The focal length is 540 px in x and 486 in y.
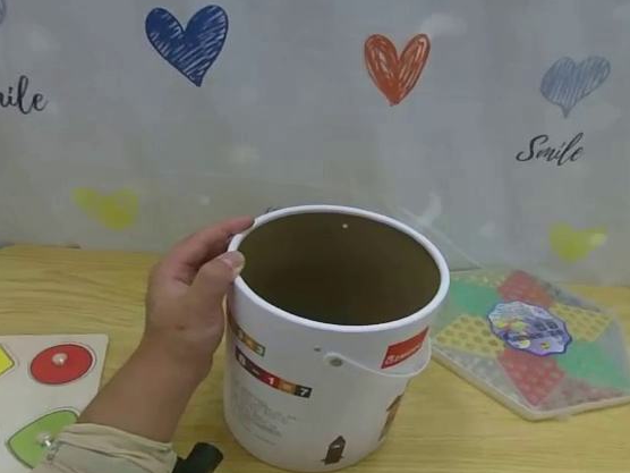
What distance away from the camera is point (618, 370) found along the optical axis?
0.621 meters

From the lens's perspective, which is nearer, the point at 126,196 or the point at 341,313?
the point at 341,313

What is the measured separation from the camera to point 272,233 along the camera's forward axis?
1.774 feet

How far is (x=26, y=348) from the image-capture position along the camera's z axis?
0.568 meters

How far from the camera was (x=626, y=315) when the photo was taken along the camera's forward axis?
0.752 meters

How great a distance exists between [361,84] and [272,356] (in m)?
0.341

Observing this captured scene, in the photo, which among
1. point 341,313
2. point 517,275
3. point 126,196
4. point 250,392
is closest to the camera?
point 250,392

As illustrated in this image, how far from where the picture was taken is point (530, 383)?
0.589 meters

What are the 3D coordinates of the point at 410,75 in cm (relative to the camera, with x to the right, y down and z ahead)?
(10.1, -18.7, 58.0)

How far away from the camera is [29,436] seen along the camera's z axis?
1.572ft

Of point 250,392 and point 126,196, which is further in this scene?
point 126,196

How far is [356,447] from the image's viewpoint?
469 millimetres

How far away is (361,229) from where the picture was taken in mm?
567

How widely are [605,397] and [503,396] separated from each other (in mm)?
122

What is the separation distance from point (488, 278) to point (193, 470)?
1.624ft

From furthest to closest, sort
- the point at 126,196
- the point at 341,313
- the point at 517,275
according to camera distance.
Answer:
1. the point at 517,275
2. the point at 126,196
3. the point at 341,313

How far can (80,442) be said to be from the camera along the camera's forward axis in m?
0.353

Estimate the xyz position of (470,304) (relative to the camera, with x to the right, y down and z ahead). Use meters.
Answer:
(0.202, 0.098, 0.689)

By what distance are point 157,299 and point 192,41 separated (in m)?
0.298

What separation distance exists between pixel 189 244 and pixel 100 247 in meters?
0.337

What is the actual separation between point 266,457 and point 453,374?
23.6cm

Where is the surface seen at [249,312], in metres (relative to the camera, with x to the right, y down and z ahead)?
(-0.047, 0.061, 0.386)
